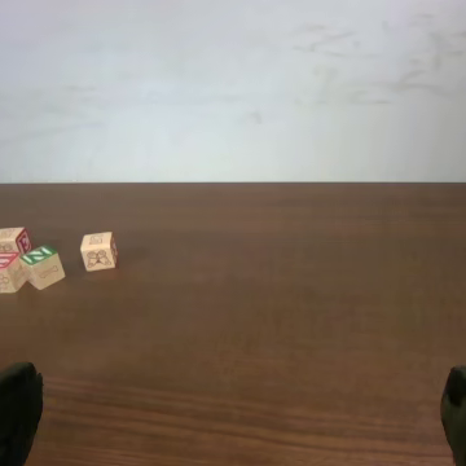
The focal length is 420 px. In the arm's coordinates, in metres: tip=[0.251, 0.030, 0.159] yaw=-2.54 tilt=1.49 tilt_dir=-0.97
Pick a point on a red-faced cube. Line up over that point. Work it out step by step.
Red-faced cube: at (3, 271)
Where the gripper would land: below the image
Offset right in the image ≈ -0.244 m
Offset up in the image ≈ 0.272 m
Image right, in the arm's axes = (cos(yaw), sin(yaw)) = (cos(-2.54), sin(-2.54)) = (-0.824, -0.566)
Image up, in the arm's axes = (-sin(yaw), cos(yaw)) = (0.566, -0.824)
Move = offset right · image right + offset up · image up = -0.244 · (-0.824, -0.566) + 0.272 · (0.566, -0.824) = (0.355, -0.086) m
New position = tip + move = (0.251, 0.030) + (0.355, -0.086) = (0.606, -0.056) m
Distance to move = √(0.355² + (-0.086)²) = 0.365 m
Lined up before moving (within 0.02 m)? 0.365 ≥ 0.02, so no
